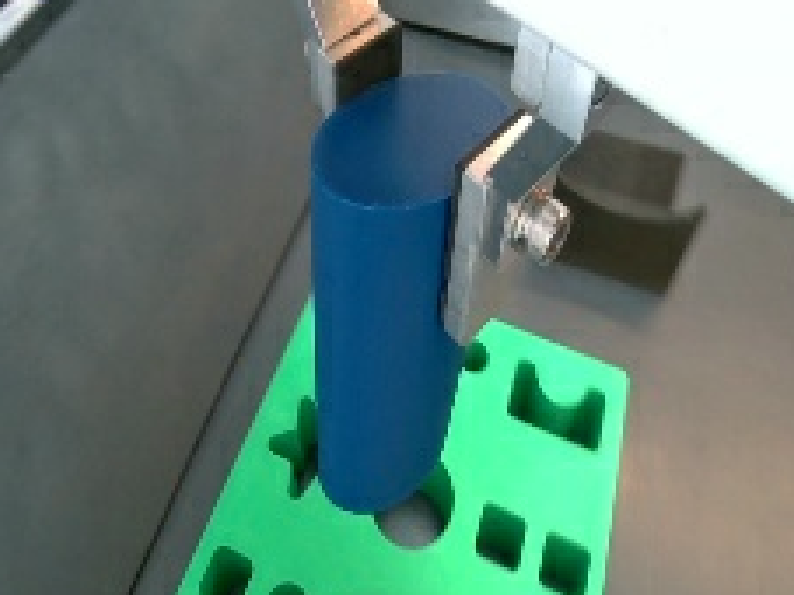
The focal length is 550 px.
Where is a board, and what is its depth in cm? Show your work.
Location: (292, 533)
Opposite edges: (205, 528), (604, 580)
Apparent size = sqrt((604 - 205)^2 + (580 - 528)^2) = 402 px
Physical size: about 23.9 cm
Distance from the camera = focal length * physical size / apparent size = 550 * 23.9 / 402 = 32.7 cm
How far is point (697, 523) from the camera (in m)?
0.385
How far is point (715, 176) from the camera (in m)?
0.539
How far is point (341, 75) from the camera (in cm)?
13.5
